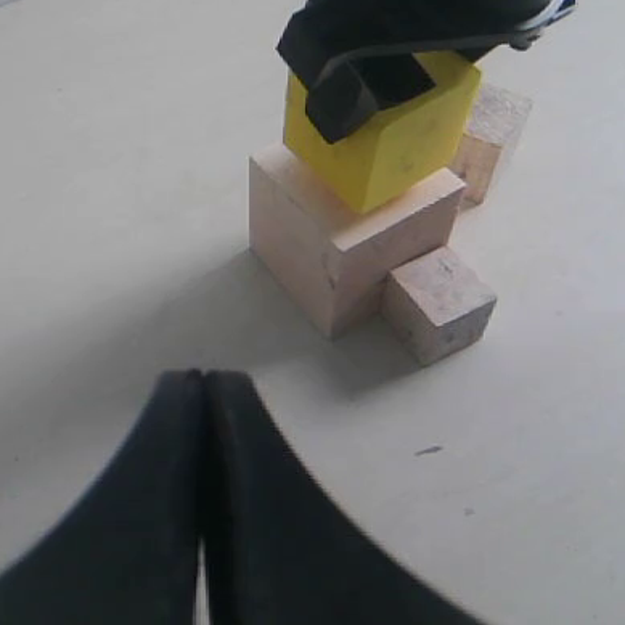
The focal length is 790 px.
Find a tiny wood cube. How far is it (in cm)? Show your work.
Pixel: (436, 307)
Endpoints: (408, 263), (467, 344)
Span in the image = √((467 - 408)² + (344 - 263)²) = 100 px
Real span ≈ 5.3 cm
Distance from the camera = focal length · real span / span in the image = 790 · 5.3 / 100 = 41.9 cm
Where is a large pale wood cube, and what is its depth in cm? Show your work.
Pixel: (500, 111)
Endpoints: (465, 201), (509, 90)
Span in the image = √((509 - 465)² + (201 - 90)²) = 119 px
Real span ≈ 7.2 cm
Distance from the camera = focal length · real span / span in the image = 790 · 7.2 / 119 = 47.8 cm
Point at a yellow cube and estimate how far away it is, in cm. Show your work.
Pixel: (410, 138)
Endpoints: (291, 149), (465, 121)
Span in the image = √((465 - 291)² + (149 - 121)²) = 176 px
Real span ≈ 8.0 cm
Distance from the camera = focal length · real span / span in the image = 790 · 8.0 / 176 = 35.9 cm
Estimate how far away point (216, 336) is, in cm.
44.0
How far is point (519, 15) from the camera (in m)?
0.287
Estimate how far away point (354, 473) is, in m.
0.387
